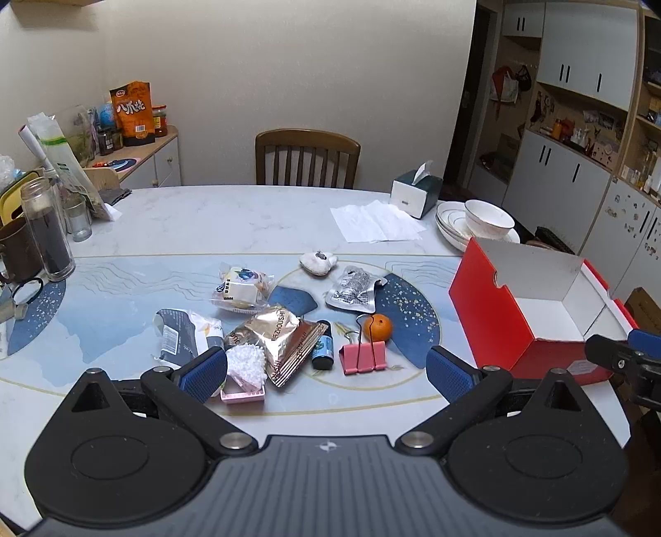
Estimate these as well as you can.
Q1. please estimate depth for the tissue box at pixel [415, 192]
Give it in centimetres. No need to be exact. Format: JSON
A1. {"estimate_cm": 67}

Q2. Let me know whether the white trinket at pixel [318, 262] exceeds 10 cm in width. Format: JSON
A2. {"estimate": false}

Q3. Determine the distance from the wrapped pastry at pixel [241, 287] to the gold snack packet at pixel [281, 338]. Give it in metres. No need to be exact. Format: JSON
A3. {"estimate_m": 0.09}

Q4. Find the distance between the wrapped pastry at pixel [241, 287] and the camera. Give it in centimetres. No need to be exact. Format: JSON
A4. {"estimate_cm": 38}

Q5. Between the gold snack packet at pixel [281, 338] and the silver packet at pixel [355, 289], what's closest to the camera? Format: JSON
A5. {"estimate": "gold snack packet"}

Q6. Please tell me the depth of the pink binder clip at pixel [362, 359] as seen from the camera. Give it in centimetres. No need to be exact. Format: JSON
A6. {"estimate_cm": 35}

